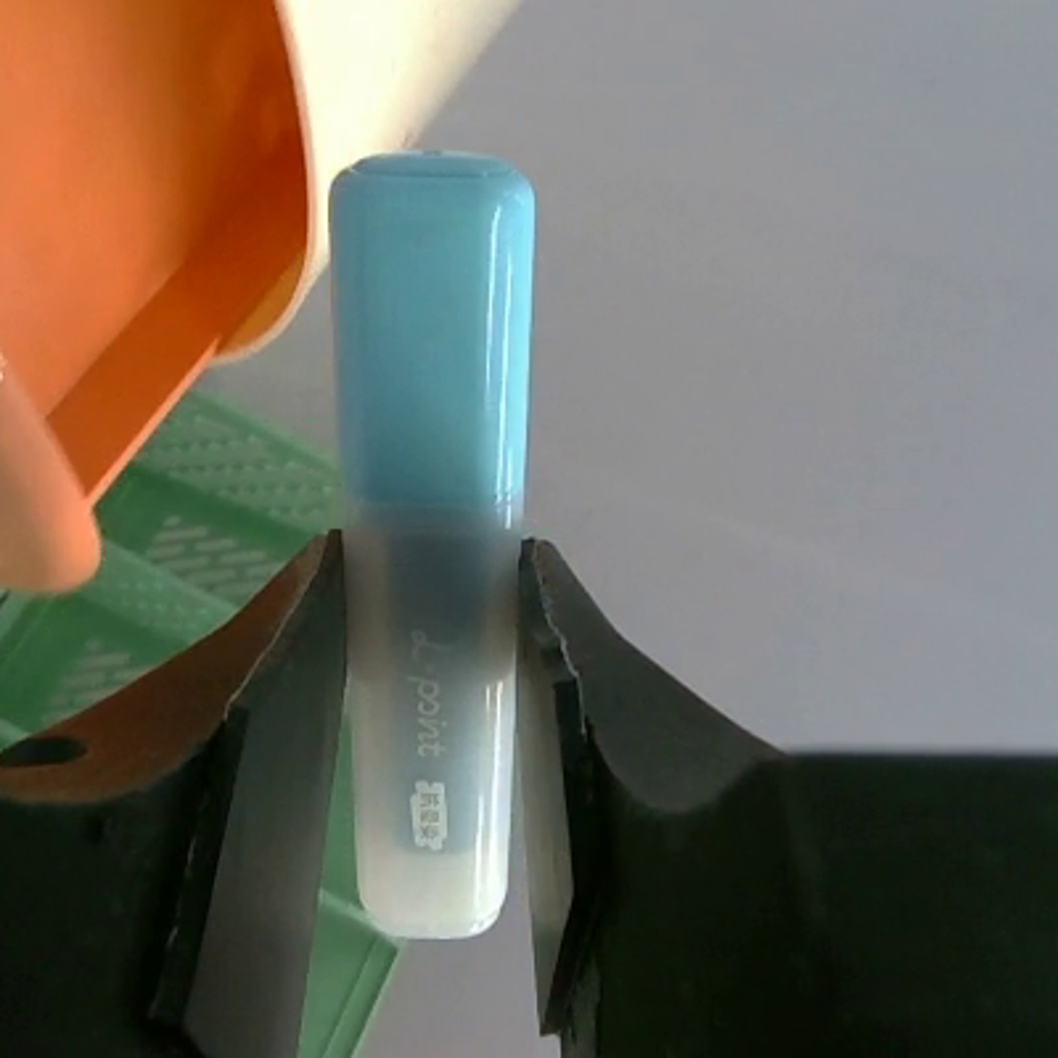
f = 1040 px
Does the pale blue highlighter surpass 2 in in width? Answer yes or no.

No

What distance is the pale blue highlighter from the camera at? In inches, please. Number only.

4.5

